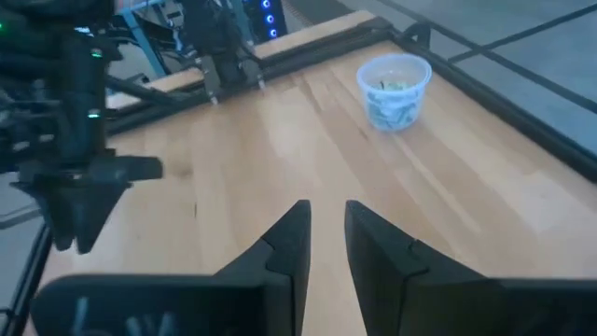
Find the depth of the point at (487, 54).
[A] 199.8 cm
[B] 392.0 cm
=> A
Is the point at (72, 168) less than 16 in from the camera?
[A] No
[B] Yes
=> B
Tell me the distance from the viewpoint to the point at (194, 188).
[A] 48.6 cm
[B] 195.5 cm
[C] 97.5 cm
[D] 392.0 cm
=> A
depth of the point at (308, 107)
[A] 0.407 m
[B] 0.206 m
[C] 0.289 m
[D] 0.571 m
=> D
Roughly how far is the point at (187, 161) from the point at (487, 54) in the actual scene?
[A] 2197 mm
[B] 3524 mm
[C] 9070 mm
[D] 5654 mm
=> A
